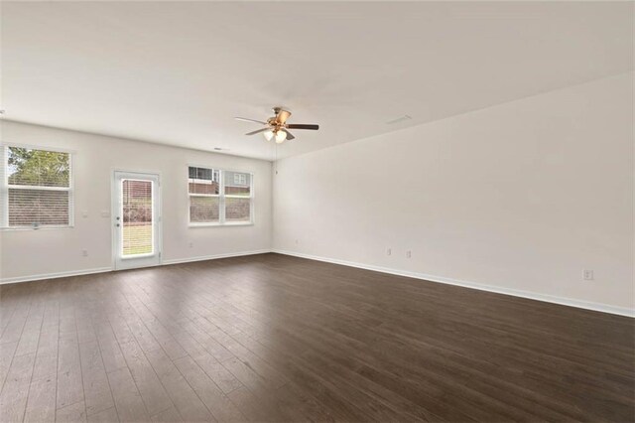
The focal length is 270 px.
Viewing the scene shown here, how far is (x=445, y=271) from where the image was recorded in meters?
4.67

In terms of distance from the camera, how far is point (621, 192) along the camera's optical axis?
3.21 meters

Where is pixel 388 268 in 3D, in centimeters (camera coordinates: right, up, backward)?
(142, -114, -547)

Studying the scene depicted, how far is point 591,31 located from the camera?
2.40 m

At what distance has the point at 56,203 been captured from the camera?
496cm

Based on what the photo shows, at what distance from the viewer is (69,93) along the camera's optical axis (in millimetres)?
3510

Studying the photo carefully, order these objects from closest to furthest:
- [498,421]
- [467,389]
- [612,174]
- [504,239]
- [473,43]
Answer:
[498,421] → [467,389] → [473,43] → [612,174] → [504,239]

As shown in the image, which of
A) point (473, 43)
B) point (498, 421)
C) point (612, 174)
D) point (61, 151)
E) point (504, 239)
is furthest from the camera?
point (61, 151)

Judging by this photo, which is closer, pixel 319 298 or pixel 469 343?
pixel 469 343

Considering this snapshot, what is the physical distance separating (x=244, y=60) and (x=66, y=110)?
3.26 metres

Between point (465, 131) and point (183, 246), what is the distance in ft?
20.9

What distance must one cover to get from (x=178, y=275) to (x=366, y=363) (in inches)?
169

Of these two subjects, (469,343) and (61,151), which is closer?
(469,343)

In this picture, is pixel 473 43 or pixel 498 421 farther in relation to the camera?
pixel 473 43

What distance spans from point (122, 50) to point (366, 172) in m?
4.42

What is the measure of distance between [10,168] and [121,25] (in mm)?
4297

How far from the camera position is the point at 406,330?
286 cm

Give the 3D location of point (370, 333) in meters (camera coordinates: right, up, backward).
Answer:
(0.54, -1.24, -2.79)

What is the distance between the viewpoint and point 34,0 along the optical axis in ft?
6.60

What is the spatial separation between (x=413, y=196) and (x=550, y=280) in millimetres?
2301

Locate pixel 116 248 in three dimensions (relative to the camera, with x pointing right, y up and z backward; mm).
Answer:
(-4131, -765, -5617)

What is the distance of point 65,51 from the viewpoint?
260 cm

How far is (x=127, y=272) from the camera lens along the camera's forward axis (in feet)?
17.9
